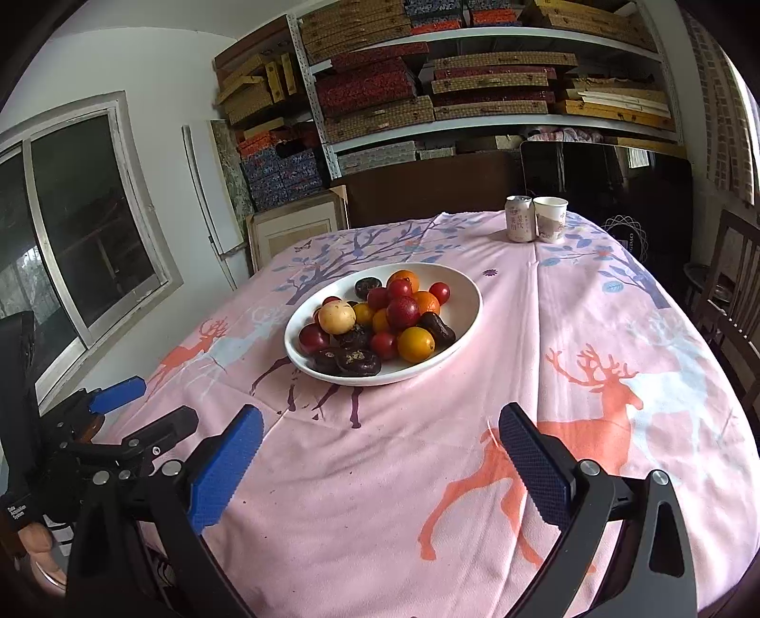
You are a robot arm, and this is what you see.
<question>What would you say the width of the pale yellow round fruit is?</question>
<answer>5 cm</answer>
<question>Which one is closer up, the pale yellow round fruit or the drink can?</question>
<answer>the pale yellow round fruit</answer>
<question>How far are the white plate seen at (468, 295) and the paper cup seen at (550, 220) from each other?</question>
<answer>29 cm</answer>
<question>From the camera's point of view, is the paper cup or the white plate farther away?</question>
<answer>the paper cup</answer>
